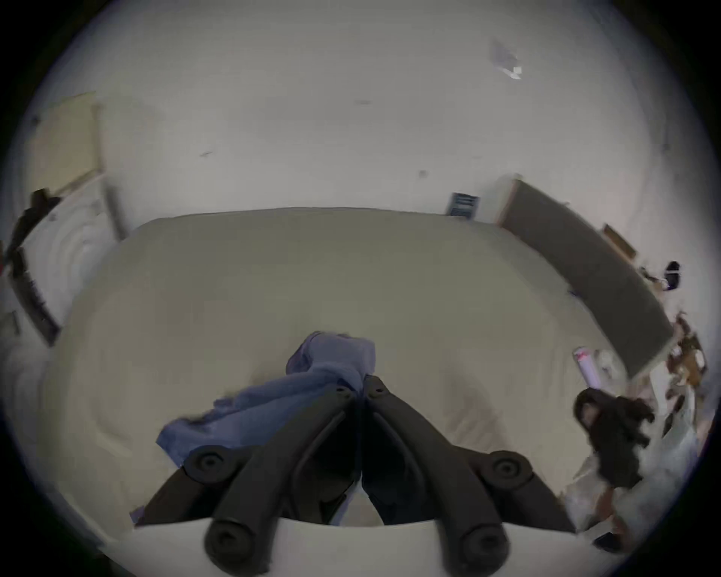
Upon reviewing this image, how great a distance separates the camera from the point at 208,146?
594 millimetres

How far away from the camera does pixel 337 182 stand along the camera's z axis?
84.5 cm

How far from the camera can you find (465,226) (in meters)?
0.922

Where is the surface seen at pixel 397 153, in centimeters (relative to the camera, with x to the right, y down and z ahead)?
(15.7, -59.3, 80.3)

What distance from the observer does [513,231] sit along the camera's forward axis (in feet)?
3.132

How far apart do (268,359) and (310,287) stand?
0.200 metres

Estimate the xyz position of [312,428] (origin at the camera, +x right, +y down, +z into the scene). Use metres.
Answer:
(-0.018, 0.051, 0.066)

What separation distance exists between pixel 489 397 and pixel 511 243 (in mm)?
841

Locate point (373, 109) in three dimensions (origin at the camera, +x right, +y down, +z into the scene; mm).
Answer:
(51, -720, 655)

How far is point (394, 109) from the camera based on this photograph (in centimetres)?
66.3

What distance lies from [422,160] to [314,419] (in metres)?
1.045

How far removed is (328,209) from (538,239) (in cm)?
102.5

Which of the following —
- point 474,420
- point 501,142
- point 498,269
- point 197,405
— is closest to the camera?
point 197,405

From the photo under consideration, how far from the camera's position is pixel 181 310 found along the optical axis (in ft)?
1.221

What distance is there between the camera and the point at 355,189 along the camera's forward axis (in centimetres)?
88.6

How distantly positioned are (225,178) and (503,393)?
1.163 metres

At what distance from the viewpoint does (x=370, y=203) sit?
946mm

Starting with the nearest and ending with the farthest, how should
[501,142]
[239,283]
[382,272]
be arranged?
[239,283] → [382,272] → [501,142]

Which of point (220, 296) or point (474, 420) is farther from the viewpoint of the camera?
point (220, 296)

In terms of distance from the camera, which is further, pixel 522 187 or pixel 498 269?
pixel 522 187

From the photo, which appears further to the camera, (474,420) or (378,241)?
(378,241)

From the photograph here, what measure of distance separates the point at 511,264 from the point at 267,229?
3.063 ft

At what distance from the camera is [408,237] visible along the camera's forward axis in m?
0.742
